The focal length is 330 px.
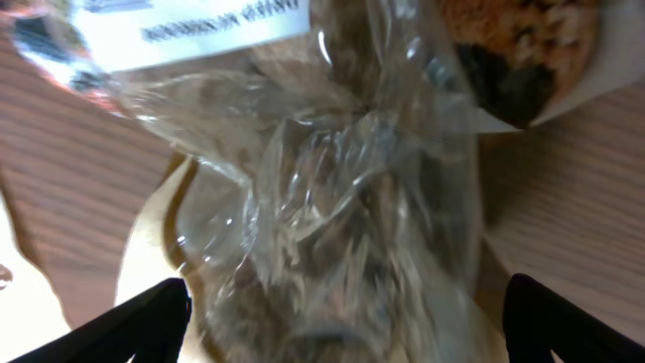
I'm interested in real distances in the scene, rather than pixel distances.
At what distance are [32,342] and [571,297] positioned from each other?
0.715 feet

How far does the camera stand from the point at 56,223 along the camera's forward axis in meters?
0.123

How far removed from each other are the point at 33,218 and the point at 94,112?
0.051m

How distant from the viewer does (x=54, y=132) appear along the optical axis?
11.3 centimetres

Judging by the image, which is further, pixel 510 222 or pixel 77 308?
pixel 77 308

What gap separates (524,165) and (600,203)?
30mm

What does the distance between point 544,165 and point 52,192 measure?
0.568 feet

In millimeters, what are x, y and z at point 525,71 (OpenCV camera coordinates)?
(47, -26, 76)

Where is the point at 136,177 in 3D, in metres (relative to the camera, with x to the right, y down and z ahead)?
(-0.067, -0.002, 0.116)

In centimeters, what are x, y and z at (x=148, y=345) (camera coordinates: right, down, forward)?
(-4.6, 4.3, 8.5)

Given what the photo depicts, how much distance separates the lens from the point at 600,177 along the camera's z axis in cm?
10.6

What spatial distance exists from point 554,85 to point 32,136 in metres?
0.161

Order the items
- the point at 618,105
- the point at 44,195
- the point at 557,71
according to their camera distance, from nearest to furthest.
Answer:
the point at 557,71
the point at 618,105
the point at 44,195

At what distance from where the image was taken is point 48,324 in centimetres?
13.6

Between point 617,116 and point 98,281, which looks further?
point 98,281

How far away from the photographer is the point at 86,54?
0.068 m

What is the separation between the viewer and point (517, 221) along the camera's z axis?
11.2cm

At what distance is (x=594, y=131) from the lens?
0.334 feet

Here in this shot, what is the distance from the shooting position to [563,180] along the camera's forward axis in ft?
0.352

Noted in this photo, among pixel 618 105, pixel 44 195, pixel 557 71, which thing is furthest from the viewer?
pixel 44 195

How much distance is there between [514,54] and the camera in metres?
0.075

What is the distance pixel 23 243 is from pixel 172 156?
73mm

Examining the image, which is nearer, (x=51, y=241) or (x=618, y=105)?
(x=618, y=105)
